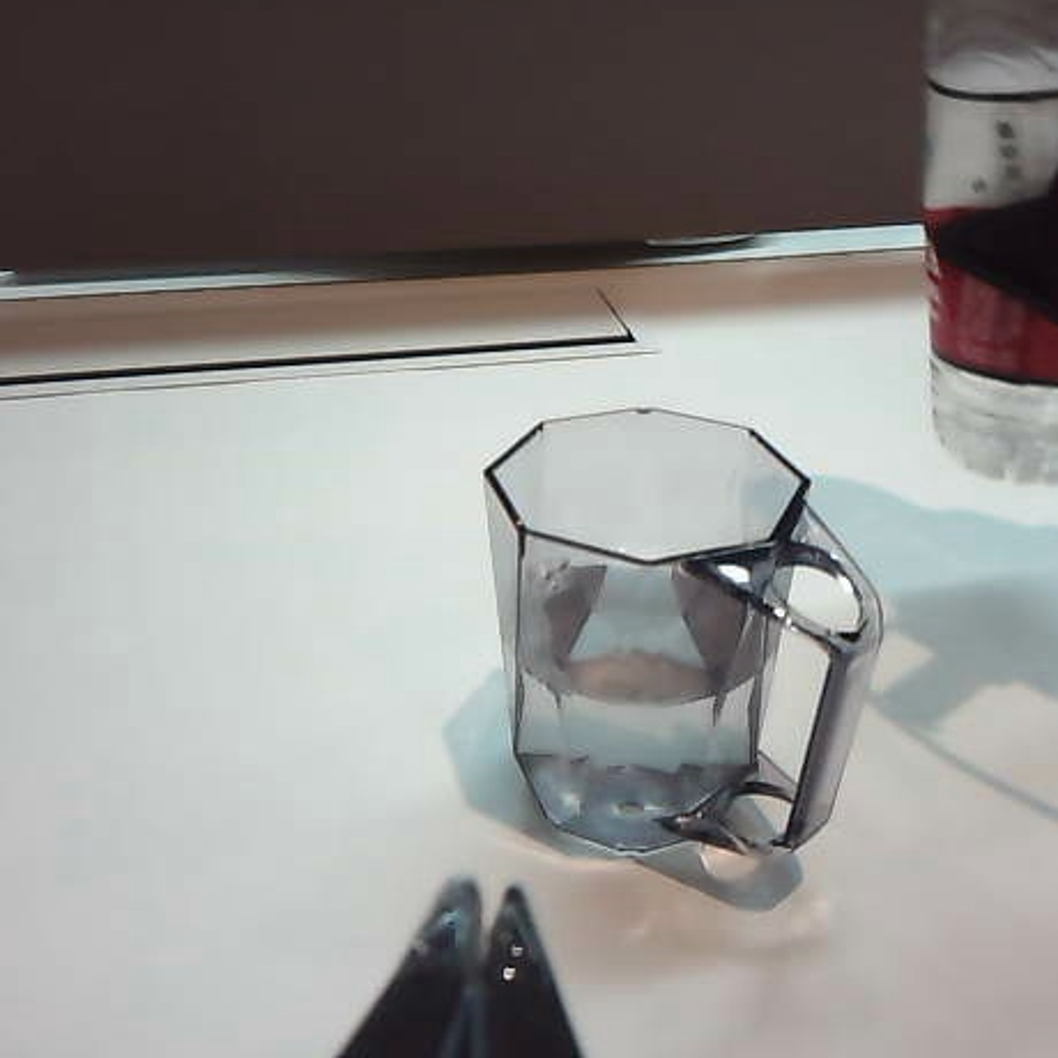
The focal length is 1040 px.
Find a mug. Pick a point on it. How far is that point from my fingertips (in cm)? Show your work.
Where the fingertips would meet: at (487, 927), depth ≈ 9.5 cm
Mug: at (649, 633), depth ≈ 25.4 cm
Ahead = object depth - fingertip depth = 25.4 - 9.5 = 15.9 cm
Right of the fingertips ≈ 2.4 cm
Down from the fingertips ≈ -0.8 cm
Total distance = √(ahead² + right² + down²) = √(15.9² + 2.4² + (-0.8)²) = 16.1 cm
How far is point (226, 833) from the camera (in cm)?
30.5
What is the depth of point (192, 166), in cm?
65.9
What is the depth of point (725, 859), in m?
0.296
